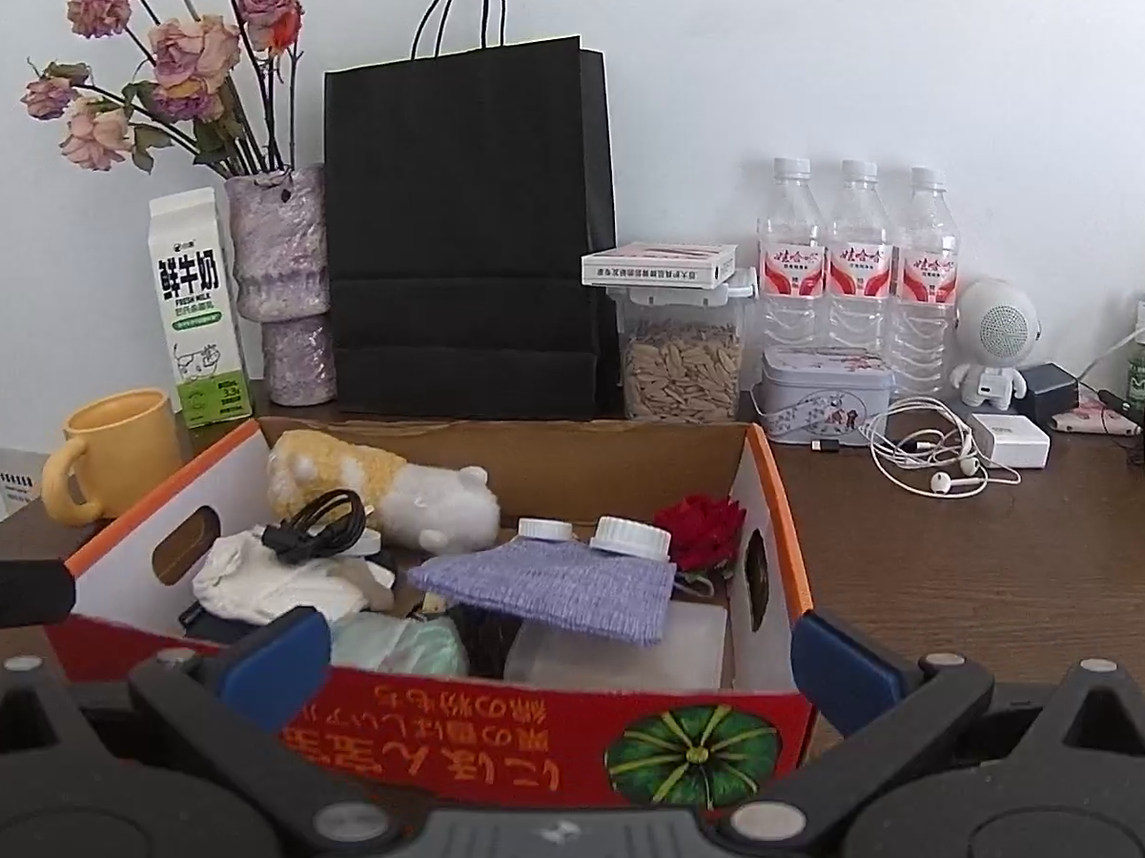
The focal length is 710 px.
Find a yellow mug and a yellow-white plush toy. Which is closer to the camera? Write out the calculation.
Yellow mug: pixel (119, 452), depth: about 45.2 cm
Yellow-white plush toy: pixel (426, 508), depth: about 37.9 cm
Compare the depths: 37.9 < 45.2
Closer: yellow-white plush toy
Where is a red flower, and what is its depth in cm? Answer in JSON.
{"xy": [706, 525], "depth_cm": 36.6}
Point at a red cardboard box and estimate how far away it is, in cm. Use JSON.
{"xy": [484, 741], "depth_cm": 22.6}
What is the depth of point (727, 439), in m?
0.406
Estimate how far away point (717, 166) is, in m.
0.607
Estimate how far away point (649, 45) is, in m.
0.574
